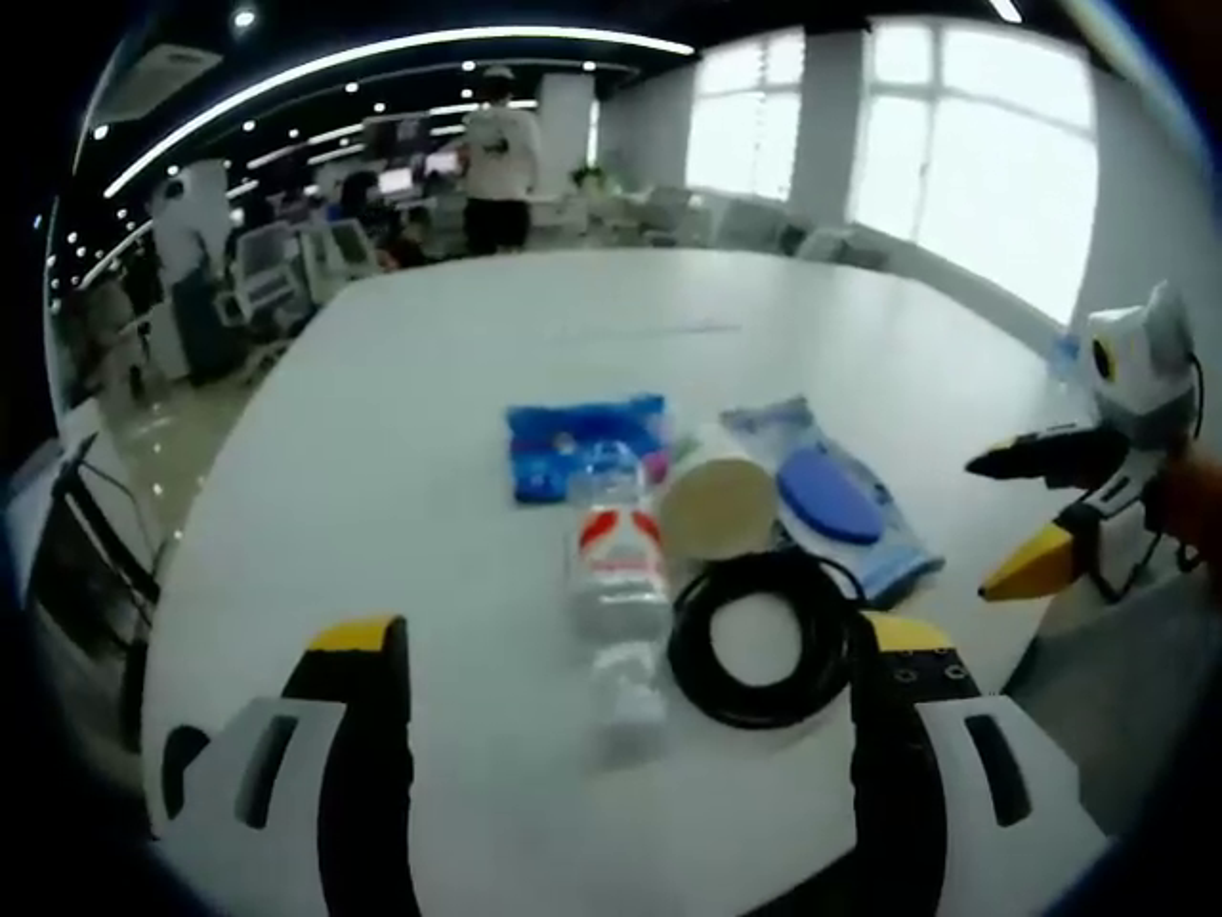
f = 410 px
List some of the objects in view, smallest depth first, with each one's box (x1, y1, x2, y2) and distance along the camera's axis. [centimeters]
- clear plastic bottle: [569, 441, 670, 644]; 18.1 cm
- black cable coil: [668, 548, 865, 730]; 21.7 cm
- beige paper cup: [657, 424, 779, 562]; 22.5 cm
- blue plastic packet: [720, 395, 943, 609]; 22.8 cm
- blue wet wipes pack: [720, 397, 943, 609]; 28.5 cm
- blue wet wipes pack: [506, 394, 666, 504]; 31.5 cm
- office chair: [794, 225, 888, 271]; 126.6 cm
- office chair: [430, 191, 466, 258]; 214.7 cm
- office chair: [712, 197, 789, 254]; 216.9 cm
- computer monitor: [378, 168, 414, 197]; 221.8 cm
- office chair: [636, 185, 697, 246]; 264.9 cm

